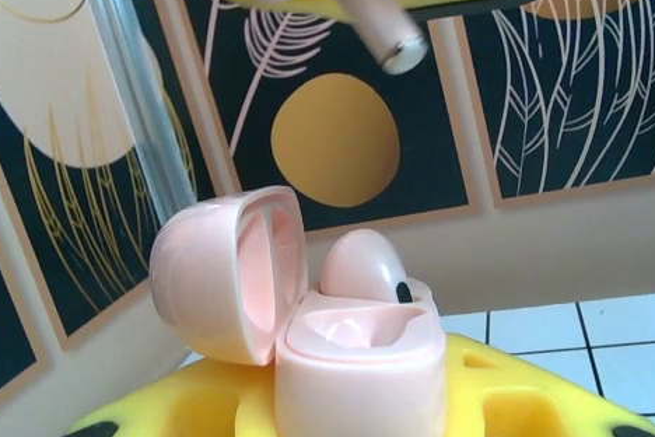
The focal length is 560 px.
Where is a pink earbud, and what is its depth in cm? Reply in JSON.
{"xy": [364, 266], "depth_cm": 8.1}
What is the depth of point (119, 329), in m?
0.677
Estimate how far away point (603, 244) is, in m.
0.678
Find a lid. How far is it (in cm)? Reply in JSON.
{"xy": [227, 266], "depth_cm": 6.3}
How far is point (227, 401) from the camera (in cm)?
6.9
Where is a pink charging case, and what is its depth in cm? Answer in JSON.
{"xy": [354, 341], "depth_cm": 6.8}
